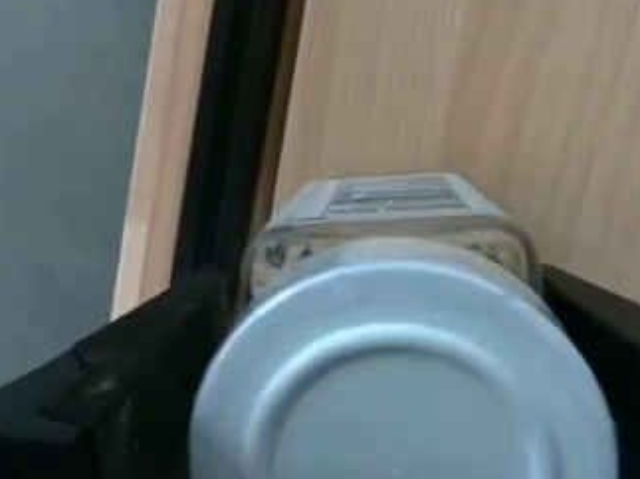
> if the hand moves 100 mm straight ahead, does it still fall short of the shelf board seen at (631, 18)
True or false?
false
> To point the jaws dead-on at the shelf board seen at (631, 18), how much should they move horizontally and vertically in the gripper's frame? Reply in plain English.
Move the gripper 67 mm to the right and 40 mm up.
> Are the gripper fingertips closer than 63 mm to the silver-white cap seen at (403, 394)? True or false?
true
